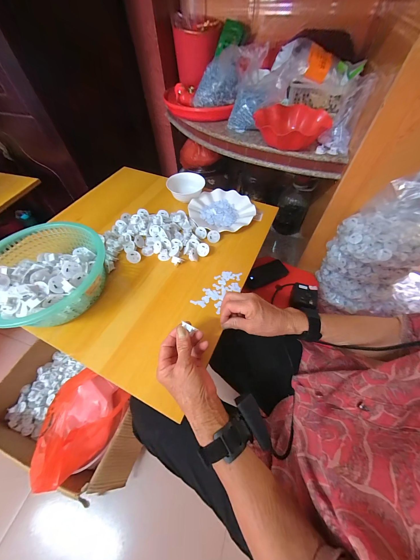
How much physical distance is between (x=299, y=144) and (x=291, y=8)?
69.3 cm

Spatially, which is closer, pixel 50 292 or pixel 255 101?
pixel 50 292

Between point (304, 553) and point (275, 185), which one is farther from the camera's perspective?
point (275, 185)

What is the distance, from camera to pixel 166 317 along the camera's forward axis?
16.60 inches

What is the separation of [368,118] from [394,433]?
77.8 centimetres

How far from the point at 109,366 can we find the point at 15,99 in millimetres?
814

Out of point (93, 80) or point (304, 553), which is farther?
point (93, 80)

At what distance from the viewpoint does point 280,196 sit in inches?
48.27

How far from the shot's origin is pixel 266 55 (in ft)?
2.15

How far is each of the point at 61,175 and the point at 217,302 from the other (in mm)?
848

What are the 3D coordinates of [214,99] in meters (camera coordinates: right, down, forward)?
(0.016, -0.644, 0.730)

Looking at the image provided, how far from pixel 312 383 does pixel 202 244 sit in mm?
368

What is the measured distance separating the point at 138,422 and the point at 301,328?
364 mm

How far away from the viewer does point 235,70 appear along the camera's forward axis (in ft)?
2.28

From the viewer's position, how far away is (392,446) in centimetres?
20.5

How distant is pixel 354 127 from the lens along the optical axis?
0.60 m

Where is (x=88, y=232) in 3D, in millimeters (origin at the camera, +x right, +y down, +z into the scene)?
(-266, -105, 448)

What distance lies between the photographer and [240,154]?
2.364ft

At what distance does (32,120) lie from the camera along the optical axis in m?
0.64

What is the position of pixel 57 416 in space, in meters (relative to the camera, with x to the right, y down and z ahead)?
(-0.373, 0.335, 0.503)

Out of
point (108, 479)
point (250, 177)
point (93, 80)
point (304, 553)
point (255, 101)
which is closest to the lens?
point (304, 553)

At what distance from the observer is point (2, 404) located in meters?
0.69

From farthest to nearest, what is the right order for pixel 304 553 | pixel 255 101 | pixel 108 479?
pixel 255 101
pixel 108 479
pixel 304 553
